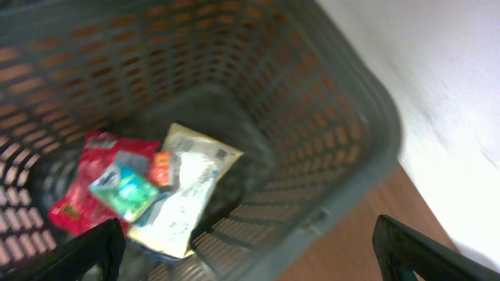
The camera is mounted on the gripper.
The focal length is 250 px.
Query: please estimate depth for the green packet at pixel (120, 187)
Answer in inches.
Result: 13.1 inches.
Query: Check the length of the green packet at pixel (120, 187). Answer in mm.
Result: 76 millimetres.
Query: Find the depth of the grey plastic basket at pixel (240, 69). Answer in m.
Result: 0.438 metres.
